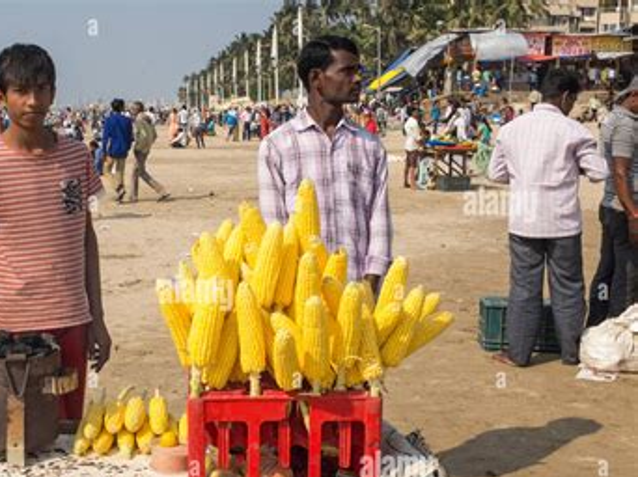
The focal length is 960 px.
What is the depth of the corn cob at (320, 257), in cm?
339.6
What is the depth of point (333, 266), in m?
3.46
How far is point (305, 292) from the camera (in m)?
3.22
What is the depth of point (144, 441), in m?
3.84
